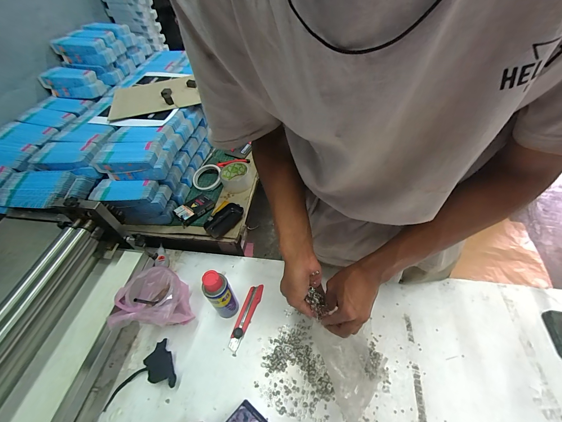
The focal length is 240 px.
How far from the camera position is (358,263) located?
0.406 meters

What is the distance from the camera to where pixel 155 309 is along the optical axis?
0.457 meters

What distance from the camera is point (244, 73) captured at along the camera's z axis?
0.839 feet

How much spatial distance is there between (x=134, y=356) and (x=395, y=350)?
0.575 meters

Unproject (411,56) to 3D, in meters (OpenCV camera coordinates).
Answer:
(0.088, -0.104, 0.165)

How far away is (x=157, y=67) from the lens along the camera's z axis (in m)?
0.922

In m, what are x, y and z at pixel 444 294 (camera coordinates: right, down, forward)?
(0.405, 0.206, 0.606)

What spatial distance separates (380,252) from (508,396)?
1.368 ft

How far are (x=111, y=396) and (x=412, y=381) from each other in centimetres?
61.2

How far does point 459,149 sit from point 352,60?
0.417 feet

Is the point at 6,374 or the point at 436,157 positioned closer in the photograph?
the point at 436,157

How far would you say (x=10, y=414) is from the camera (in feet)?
1.372

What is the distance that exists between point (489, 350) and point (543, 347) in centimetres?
11.6

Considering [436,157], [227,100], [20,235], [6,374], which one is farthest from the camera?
[20,235]

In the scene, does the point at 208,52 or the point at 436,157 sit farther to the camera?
the point at 208,52

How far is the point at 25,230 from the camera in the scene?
53.6cm

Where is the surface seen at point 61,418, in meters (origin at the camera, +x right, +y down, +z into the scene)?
(-0.357, 0.338, 0.399)

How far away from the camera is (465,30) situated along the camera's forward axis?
0.522 feet

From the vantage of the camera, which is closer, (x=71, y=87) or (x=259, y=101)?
(x=259, y=101)

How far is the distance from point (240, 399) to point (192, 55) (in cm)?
59.1

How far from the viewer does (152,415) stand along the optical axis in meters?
0.483

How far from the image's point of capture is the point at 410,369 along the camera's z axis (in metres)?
0.509

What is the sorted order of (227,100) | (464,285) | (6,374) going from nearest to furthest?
1. (227,100)
2. (6,374)
3. (464,285)
